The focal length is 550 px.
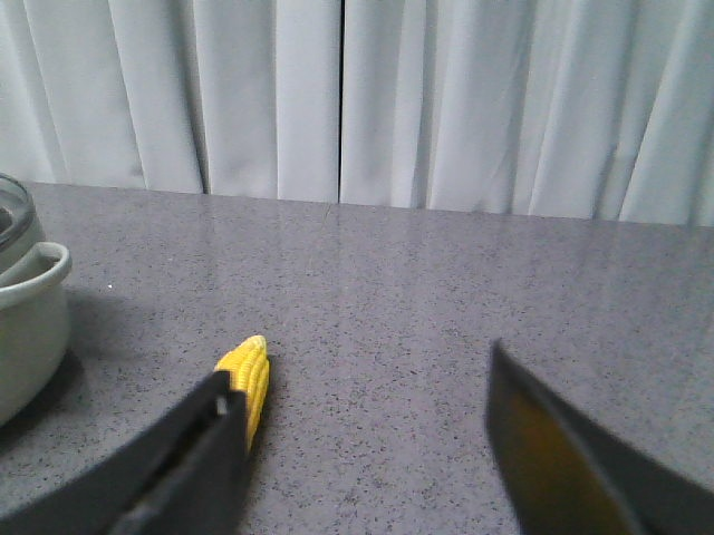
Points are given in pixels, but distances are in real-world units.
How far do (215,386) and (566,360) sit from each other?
1.465 feet

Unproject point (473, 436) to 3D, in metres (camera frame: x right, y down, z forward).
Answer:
(0.088, 0.134, 0.406)

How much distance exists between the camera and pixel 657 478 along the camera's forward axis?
0.234 ft

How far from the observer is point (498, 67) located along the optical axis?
2.251 feet

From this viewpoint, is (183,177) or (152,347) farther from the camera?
(183,177)

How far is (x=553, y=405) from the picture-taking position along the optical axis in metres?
0.09

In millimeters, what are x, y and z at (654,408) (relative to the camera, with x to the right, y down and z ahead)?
(238, 122, 439)

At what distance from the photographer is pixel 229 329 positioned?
0.51 metres

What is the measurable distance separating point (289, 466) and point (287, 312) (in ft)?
0.61

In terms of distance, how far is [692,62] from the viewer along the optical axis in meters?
0.66

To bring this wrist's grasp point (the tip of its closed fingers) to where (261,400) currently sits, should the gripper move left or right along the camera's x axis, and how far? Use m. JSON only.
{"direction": "left", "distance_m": 0.069}

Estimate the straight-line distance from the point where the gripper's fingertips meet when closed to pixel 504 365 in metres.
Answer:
0.03

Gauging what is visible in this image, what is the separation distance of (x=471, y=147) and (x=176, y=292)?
421 mm

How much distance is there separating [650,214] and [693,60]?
20.1 centimetres

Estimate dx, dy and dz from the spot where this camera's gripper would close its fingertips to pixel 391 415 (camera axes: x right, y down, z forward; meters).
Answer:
(0.025, 0.091, 0.305)

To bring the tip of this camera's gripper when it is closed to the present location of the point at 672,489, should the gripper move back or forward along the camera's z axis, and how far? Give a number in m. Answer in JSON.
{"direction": "back", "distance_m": 0.048}

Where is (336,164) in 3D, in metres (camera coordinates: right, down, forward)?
(-0.024, -0.127, 0.769)

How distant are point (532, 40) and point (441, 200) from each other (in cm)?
23.0

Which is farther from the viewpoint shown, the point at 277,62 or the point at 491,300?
the point at 277,62

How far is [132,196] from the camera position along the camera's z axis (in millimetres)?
785

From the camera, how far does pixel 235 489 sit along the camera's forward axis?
11.1 cm

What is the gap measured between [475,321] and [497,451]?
436mm

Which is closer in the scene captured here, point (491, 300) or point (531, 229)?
point (491, 300)

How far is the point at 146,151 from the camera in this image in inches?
30.97

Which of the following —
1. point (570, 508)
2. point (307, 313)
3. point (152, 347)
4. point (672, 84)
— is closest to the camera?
point (570, 508)

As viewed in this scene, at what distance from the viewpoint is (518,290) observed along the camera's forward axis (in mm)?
594

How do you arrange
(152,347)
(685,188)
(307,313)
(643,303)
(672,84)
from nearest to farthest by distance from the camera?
(152,347) → (307,313) → (643,303) → (672,84) → (685,188)
